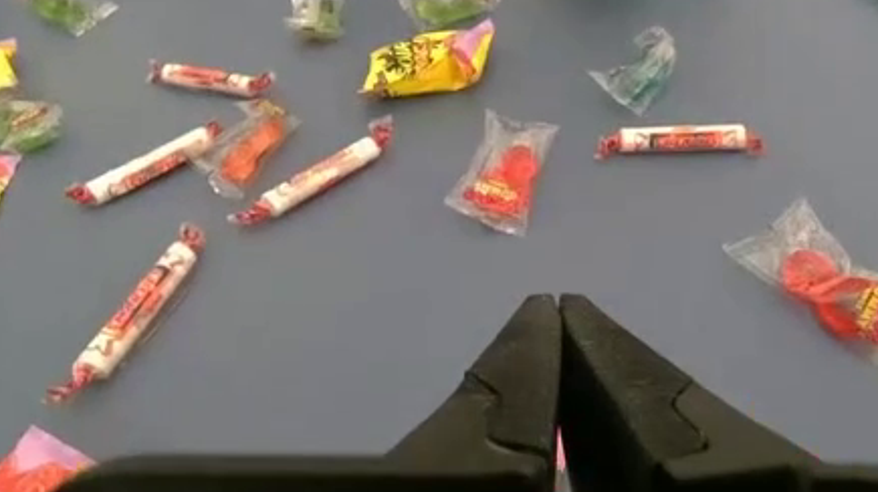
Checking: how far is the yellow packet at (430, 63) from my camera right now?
The yellow packet at (430, 63) sits about 370 millimeters away.
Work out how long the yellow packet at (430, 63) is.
My estimate is 71 millimeters.
